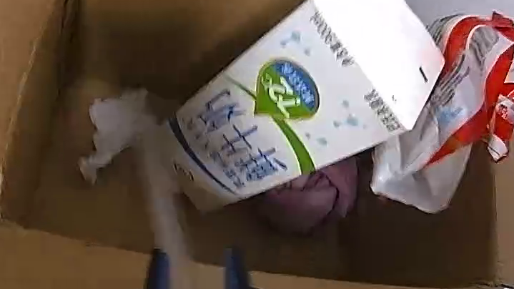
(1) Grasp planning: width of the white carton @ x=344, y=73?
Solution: 7.1 centimeters, roughly.
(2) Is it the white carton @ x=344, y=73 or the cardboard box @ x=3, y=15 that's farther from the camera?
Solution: My answer is the white carton.
